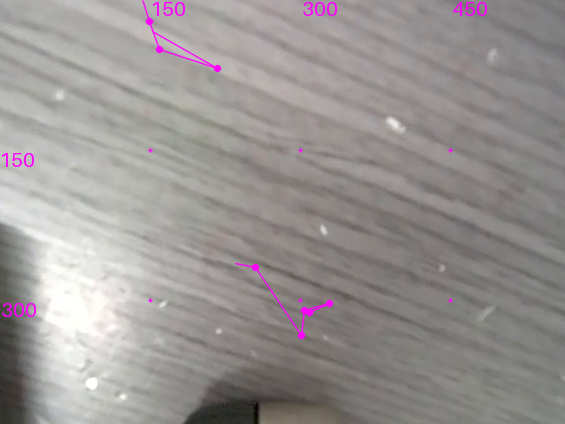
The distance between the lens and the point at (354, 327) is 3.2 inches.
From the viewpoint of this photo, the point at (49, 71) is 2.8 inches away.
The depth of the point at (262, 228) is 3.1 inches.
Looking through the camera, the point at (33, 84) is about 2.8 inches away.
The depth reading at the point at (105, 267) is 3.1 inches.
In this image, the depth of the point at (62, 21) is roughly 2.7 inches.
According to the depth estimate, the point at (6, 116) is 2.8 inches from the camera.
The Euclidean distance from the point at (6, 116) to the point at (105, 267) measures 1.0 inches.
